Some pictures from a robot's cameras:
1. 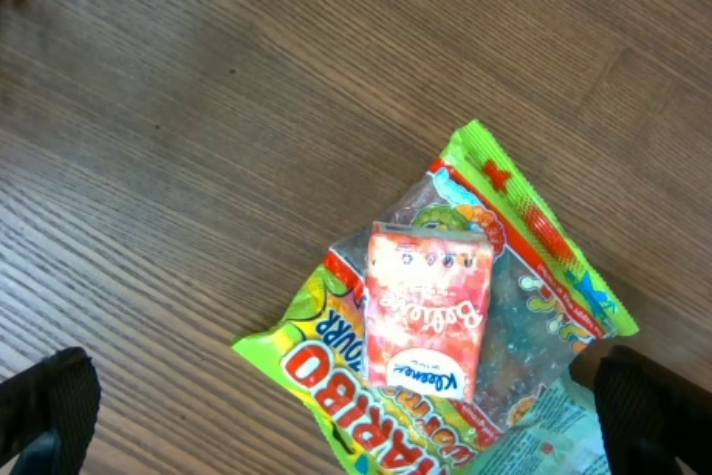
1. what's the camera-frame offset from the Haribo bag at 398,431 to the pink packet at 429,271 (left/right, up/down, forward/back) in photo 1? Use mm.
9 millimeters right / 85 millimeters up / 41 millimeters back
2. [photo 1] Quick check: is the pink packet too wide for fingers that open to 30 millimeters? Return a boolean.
true
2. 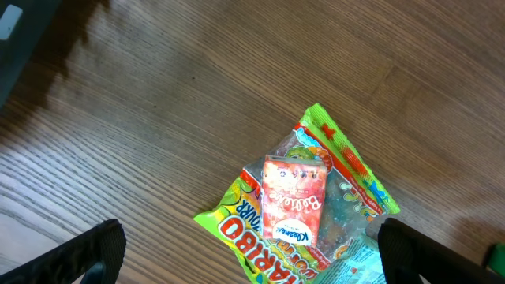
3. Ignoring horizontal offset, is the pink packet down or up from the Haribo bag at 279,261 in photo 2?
up
